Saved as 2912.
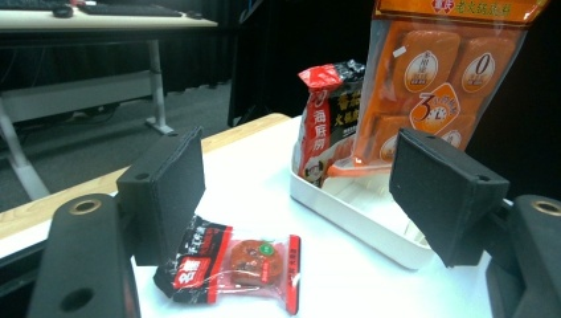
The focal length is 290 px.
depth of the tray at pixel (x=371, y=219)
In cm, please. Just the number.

35.9

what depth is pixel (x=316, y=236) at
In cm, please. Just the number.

39.4

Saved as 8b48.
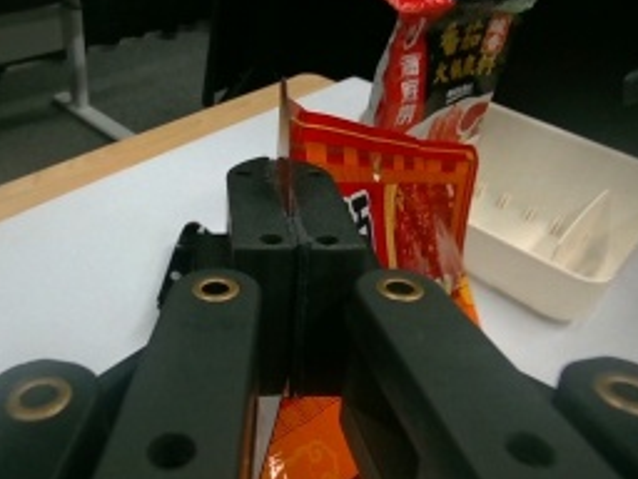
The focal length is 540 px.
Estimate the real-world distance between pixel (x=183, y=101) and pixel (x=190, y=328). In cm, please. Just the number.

221.0

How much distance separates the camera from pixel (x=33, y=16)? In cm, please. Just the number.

163.9

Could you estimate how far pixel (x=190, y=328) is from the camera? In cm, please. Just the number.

6.7

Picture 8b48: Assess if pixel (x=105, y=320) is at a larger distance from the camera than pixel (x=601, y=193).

Nope.

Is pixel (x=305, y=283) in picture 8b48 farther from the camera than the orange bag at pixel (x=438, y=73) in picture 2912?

Nope.

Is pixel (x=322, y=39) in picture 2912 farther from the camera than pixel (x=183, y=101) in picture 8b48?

Nope.

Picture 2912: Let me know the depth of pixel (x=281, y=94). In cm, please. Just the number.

165.3

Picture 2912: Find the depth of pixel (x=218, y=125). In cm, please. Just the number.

209.9

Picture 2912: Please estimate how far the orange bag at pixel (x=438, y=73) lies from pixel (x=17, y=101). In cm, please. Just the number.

172.6

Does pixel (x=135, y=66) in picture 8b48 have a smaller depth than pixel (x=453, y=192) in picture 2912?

Nope.

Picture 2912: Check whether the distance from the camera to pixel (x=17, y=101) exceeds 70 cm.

Yep.

